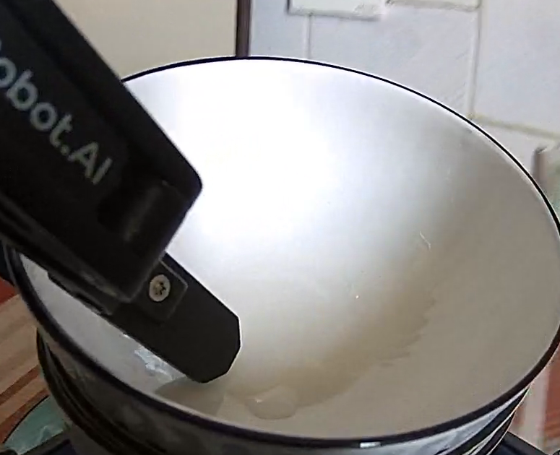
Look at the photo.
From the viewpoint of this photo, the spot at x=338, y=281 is 13.4 centimetres away.
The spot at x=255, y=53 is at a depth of 48.2 centimetres.
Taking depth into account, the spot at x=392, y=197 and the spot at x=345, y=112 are 2.6 centimetres apart.
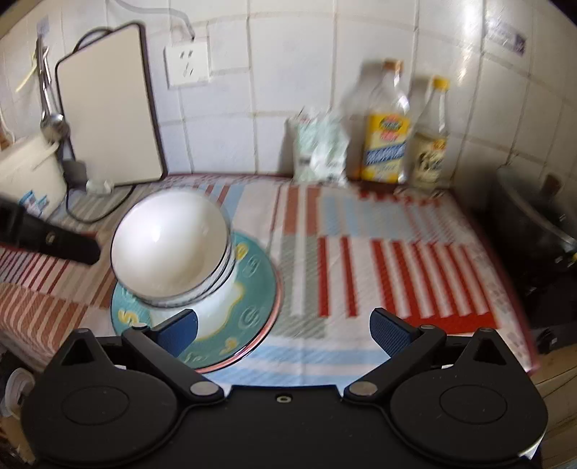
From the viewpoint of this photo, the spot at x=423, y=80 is 38.2 centimetres away.
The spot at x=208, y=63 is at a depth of 39.3 centimetres.
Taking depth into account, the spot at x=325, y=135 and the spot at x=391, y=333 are 44.3 centimetres apart.
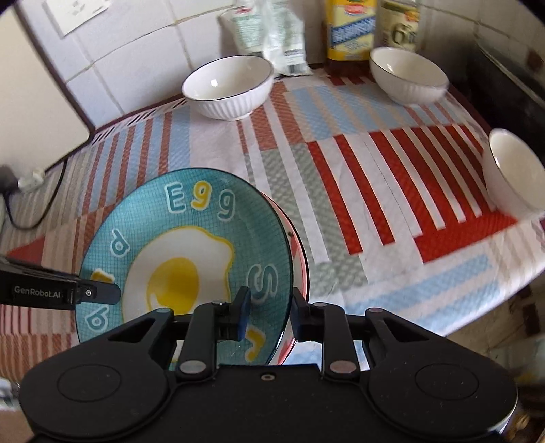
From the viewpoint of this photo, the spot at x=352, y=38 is 26.5 centimetres away.
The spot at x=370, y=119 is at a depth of 28.3 centimetres.
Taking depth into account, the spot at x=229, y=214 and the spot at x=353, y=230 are 11.6 centimetres apart.
